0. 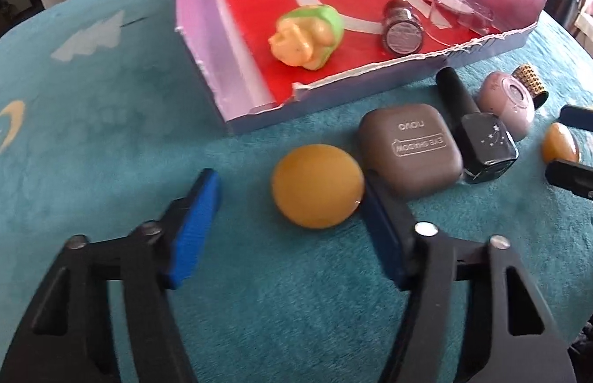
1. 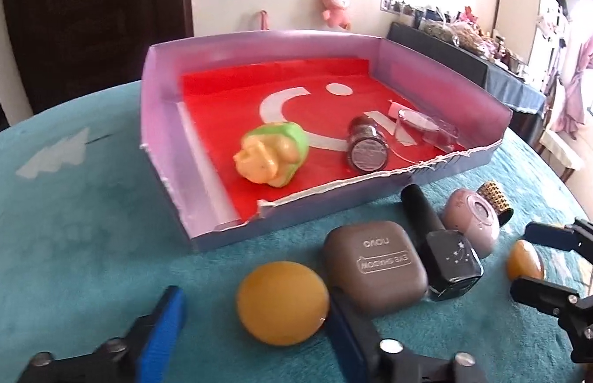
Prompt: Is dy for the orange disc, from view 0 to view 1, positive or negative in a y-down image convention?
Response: positive

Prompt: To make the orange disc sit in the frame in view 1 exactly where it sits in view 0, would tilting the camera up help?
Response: no

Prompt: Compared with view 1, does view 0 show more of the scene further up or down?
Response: down

